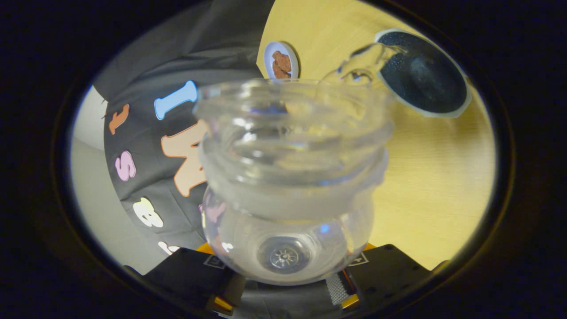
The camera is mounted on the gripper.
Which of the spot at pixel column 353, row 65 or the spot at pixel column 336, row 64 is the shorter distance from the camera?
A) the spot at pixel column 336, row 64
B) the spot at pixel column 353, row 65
B)

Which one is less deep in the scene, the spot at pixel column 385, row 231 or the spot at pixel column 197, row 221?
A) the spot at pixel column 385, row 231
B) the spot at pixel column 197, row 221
A)

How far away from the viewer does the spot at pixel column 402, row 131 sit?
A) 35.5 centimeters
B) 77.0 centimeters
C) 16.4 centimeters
C)

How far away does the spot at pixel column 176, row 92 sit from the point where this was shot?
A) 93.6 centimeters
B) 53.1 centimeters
B)

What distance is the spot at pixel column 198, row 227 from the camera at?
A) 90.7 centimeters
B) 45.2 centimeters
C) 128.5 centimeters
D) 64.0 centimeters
D)

